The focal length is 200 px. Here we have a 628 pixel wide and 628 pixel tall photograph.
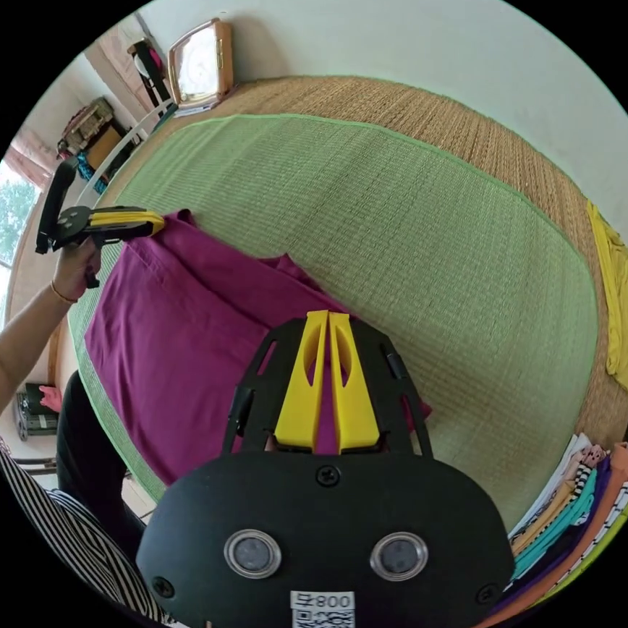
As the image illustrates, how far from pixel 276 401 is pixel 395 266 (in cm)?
15.5

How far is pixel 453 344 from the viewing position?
149 millimetres

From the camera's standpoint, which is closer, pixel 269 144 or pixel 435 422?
pixel 435 422

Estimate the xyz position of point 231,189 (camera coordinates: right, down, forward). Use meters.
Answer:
(-0.114, -0.169, 0.235)

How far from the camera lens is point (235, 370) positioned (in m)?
0.175

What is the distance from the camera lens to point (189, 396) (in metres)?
0.181

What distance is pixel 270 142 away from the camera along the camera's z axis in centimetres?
24.4

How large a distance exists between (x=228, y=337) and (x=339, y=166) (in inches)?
9.12

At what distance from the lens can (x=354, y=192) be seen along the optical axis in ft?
0.649

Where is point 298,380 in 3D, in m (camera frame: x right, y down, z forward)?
(-0.006, 0.026, 0.077)

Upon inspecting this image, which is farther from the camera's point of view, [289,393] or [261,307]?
[261,307]

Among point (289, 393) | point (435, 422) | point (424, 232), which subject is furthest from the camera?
point (424, 232)

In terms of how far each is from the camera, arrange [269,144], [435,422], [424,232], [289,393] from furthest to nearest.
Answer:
1. [269,144]
2. [424,232]
3. [435,422]
4. [289,393]

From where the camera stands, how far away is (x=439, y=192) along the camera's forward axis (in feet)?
0.586

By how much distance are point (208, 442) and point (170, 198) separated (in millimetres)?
370

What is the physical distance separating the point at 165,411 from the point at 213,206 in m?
0.262

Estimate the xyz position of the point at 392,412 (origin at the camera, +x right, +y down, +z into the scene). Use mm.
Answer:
(28, 35, 64)

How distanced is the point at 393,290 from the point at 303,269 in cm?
8.4

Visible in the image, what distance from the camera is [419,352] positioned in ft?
0.505

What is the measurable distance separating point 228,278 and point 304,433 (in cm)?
17.3

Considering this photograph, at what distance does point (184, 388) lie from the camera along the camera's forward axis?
18.4 cm

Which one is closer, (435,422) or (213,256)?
(435,422)

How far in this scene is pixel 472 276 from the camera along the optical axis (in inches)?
6.12
